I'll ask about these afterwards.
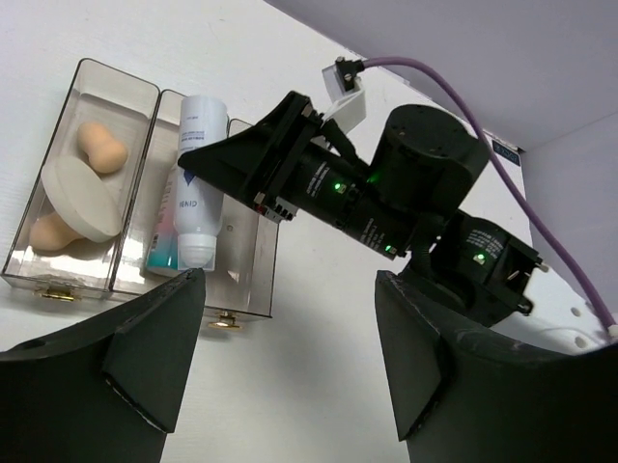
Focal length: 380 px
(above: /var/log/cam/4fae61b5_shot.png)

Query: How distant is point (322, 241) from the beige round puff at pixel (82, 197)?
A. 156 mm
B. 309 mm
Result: B
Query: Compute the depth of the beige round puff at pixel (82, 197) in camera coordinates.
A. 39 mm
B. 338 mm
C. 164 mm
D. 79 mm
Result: B
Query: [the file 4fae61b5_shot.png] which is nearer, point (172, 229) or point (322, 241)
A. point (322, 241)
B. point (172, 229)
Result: B
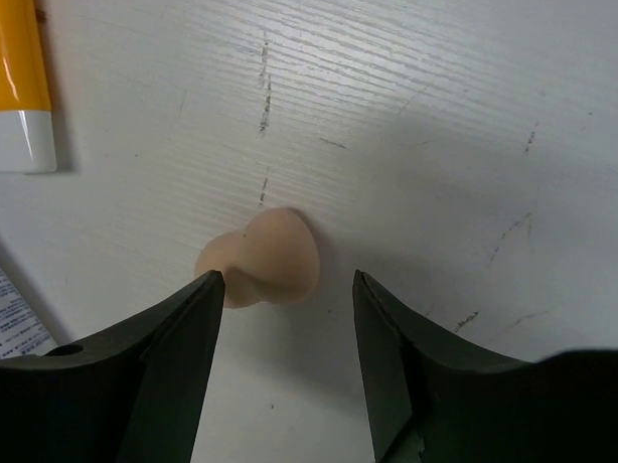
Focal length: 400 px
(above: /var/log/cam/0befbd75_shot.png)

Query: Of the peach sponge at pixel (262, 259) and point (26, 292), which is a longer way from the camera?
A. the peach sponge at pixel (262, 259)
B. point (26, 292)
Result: B
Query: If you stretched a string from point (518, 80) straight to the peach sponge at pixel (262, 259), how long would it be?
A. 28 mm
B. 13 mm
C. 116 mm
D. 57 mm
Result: C
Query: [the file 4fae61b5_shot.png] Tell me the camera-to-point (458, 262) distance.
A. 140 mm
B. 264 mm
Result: B
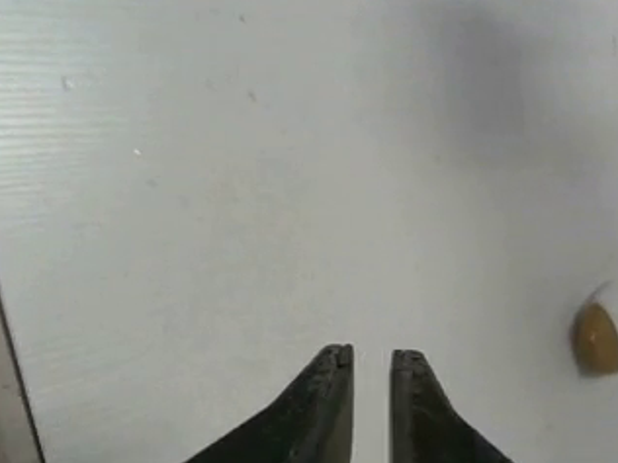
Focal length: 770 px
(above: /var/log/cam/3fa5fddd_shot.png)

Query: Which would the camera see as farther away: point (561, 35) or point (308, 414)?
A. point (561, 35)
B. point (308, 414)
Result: A
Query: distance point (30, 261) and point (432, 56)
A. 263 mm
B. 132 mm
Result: A
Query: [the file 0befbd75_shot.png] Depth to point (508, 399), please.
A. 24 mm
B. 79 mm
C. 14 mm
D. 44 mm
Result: D
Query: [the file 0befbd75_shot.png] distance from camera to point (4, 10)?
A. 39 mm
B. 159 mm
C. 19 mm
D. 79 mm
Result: B
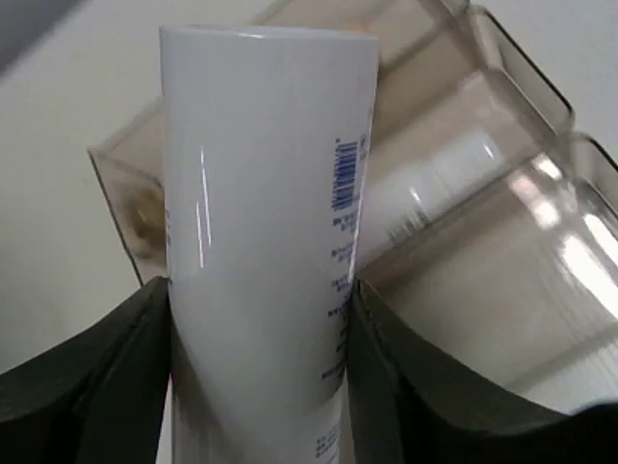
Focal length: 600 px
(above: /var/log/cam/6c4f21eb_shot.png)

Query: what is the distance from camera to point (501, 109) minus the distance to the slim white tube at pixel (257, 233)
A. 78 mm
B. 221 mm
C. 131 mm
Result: B
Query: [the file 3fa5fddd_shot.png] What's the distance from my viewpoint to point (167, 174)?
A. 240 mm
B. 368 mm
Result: B
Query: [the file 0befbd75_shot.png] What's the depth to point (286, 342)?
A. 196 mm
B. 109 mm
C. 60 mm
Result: A
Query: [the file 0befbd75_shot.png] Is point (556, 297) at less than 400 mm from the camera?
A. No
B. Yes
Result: B
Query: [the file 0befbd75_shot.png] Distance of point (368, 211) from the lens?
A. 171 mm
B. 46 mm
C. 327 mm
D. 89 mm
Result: A
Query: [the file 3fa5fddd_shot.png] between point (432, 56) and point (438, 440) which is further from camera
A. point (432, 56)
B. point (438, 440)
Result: A
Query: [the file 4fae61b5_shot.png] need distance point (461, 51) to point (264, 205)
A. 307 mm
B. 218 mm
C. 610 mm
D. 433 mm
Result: C
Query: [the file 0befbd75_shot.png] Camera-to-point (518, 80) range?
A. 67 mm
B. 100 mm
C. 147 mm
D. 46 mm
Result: C
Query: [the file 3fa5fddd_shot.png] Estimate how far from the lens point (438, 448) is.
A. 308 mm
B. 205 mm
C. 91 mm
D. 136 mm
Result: C
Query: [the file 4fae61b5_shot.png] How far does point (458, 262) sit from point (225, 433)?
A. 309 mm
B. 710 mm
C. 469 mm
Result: A
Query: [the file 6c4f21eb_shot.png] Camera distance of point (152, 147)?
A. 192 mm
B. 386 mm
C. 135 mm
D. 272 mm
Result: B
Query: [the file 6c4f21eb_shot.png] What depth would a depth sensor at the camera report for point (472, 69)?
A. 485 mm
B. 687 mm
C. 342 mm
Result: C
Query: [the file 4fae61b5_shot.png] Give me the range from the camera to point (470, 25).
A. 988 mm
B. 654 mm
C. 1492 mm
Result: B
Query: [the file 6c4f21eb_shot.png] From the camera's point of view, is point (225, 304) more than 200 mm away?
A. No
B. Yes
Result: A
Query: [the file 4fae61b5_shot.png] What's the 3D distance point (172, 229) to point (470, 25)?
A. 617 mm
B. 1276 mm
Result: A
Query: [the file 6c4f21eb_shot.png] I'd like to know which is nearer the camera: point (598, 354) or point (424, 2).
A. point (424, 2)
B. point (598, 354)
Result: B
